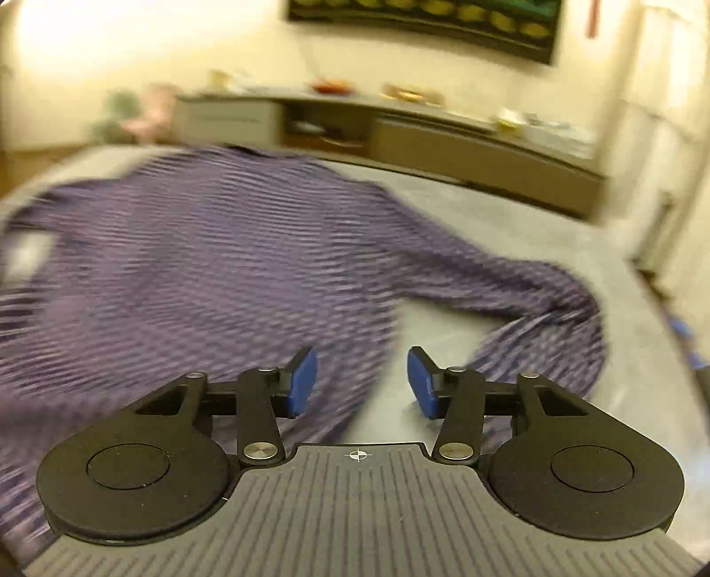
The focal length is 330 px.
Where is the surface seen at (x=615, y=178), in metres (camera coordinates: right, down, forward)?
(1.360, -0.630, 1.317)

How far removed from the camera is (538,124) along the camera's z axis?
137.3cm

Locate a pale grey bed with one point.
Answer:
(524, 221)

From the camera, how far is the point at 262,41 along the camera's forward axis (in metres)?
1.46

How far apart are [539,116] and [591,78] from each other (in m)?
0.39

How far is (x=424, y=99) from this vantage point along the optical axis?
1517 mm

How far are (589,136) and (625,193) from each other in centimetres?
37.1

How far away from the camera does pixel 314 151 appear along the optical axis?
1592mm

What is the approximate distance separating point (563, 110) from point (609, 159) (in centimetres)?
36.0

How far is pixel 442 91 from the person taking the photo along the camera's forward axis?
1.46 m

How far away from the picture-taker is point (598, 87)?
1112 mm

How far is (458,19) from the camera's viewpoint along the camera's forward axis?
113.7cm

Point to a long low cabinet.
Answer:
[443,137]

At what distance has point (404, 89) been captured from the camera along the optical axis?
1513 millimetres

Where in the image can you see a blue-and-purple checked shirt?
(213, 248)

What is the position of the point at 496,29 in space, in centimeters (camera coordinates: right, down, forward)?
(63.7, -127.1, 110.4)

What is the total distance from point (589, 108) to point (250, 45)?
1.93 metres
